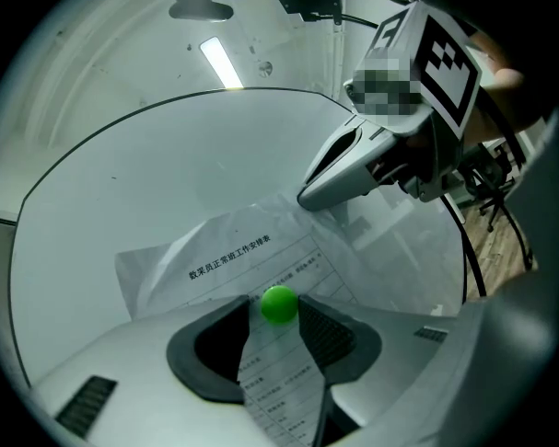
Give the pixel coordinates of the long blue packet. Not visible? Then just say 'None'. None
How far off is the spot at column 168, row 191 from whoever took this picture? Reply in plain English. It's roughly 125 millimetres from the lens.
From the spot at column 178, row 289, how far is the small round bright-green magnet seen at column 279, row 304? Reply in plain English. Not visible? Then just say 'None'. Roughly 81 millimetres.
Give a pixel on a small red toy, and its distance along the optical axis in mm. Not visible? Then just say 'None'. None
